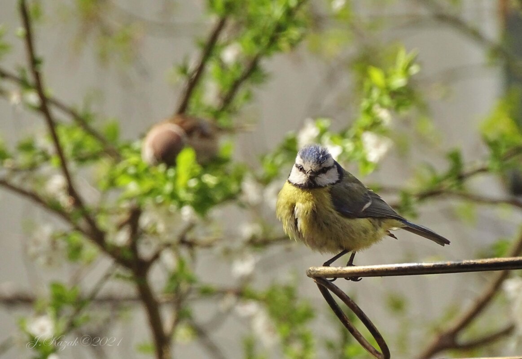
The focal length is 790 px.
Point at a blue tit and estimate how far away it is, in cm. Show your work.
Position in the image: (335, 208)
Edges: (284, 185), (448, 243)
Span in pixels = √((448 - 284)² + (243 - 185)²) = 174 px
Actual span ≈ 10.0 cm
Depth = focal length · actual span / span in pixels = 790 · 10.0 / 174 = 45.4 cm
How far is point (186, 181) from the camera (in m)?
0.489
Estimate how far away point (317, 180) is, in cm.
45.5
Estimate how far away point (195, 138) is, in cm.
53.9
